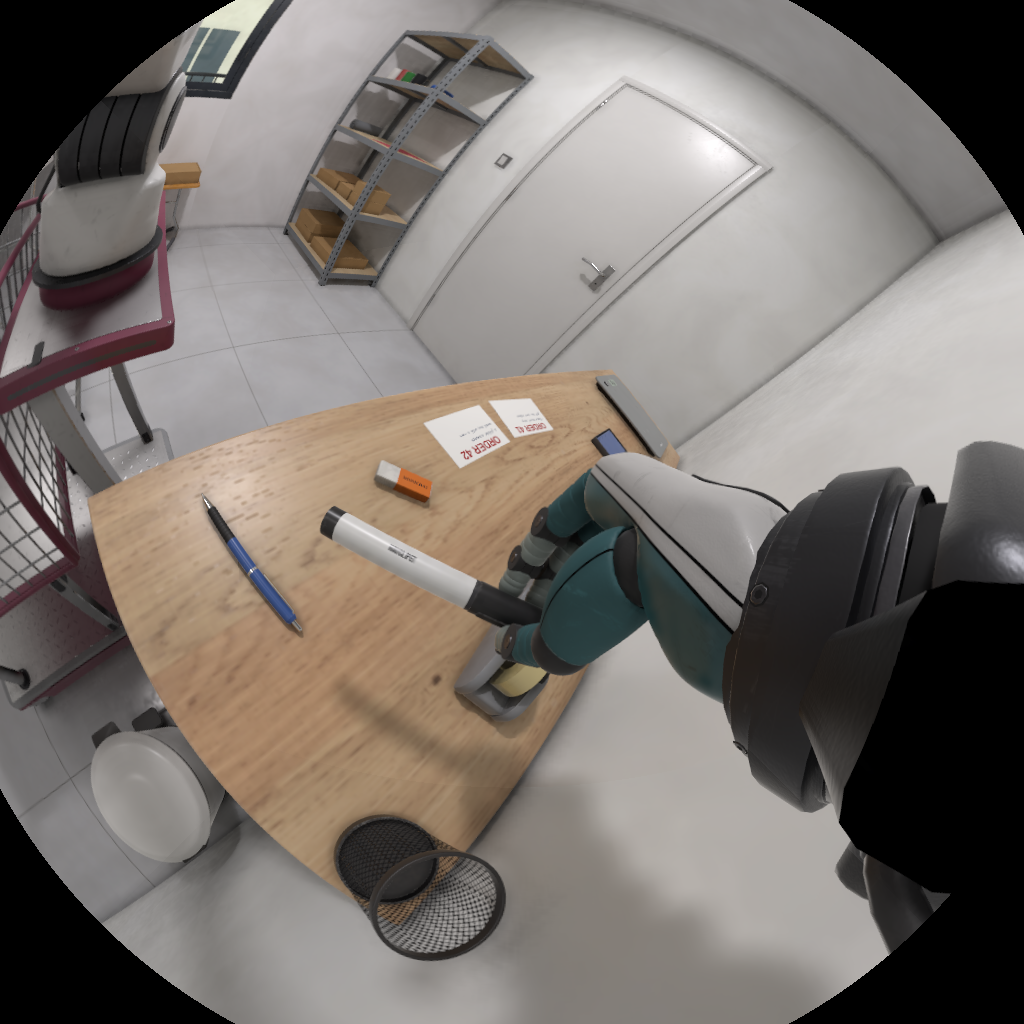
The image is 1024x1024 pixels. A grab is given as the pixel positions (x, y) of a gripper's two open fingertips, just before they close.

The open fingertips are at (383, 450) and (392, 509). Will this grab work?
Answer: Yes

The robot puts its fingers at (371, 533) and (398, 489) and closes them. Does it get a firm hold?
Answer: No

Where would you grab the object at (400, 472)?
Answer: [[368, 471], [433, 494]]

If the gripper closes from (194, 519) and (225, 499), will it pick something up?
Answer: No

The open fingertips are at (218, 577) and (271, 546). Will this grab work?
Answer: Yes

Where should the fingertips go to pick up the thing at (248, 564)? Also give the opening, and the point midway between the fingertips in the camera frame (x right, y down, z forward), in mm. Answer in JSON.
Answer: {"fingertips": [[230, 575], [261, 552]], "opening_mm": 33, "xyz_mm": [-206, 40, 216]}

